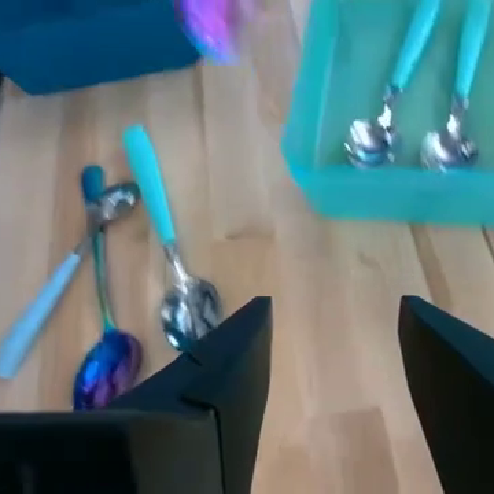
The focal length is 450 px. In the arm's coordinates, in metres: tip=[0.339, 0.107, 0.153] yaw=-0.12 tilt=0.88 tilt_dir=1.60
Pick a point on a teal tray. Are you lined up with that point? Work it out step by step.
Teal tray: at (463, 185)
Spot straight below the gripper: (375, 415)
Gap right in the picture ~ 0.057 m
Gap up in the picture ~ 0.107 m
Picture right, in the arm's axes = (cos(yaw), sin(yaw)) = (cos(-0.12), sin(-0.12)) = (0.993, -0.120)
Picture up, in the arm's axes = (-sin(yaw), cos(yaw)) = (0.120, 0.993)
Move = gap right * picture right + gap up * picture up = 0.057 * (0.993, -0.120) + 0.107 * (0.120, 0.993) = (0.069, 0.099) m
Target = tip + move = (0.339, 0.107) + (0.069, 0.099) = (0.408, 0.206) m
Length of the move = sqrt(0.069**2 + 0.099**2) = 0.121 m
Lined up (within 0.02 m)? 0.121 >= 0.02, so no
